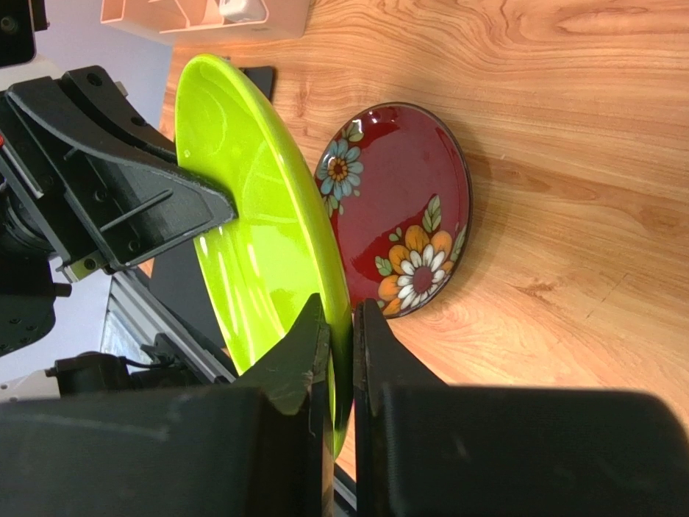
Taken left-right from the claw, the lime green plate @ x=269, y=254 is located 3.2 cm to the left.
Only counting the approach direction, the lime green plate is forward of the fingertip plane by 4.5 cm.
